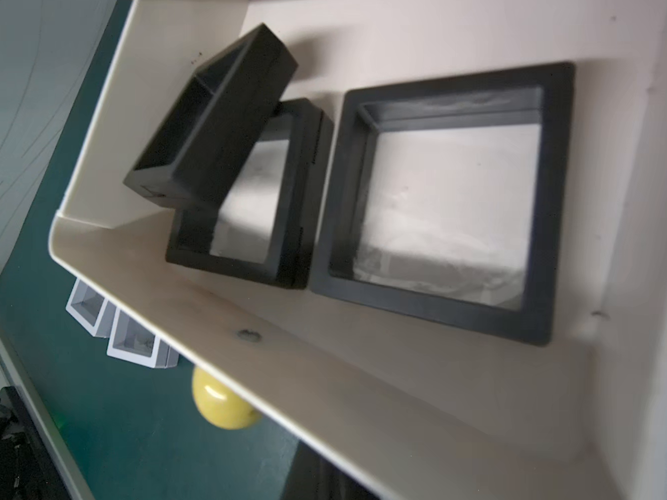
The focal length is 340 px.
Of pixel (272, 58) and pixel (250, 435), the one farther from the camera is pixel (250, 435).
The camera is separated from pixel (379, 249) by 12.9cm.
Weighing pixel (493, 219) against pixel (46, 481) for camera distance, the nearer is pixel (493, 219).
Looking through the camera, pixel (340, 17) is about 15.0cm away.
Measured in 3D, the distance from pixel (379, 249) to pixel (46, 481) is 37.8cm.
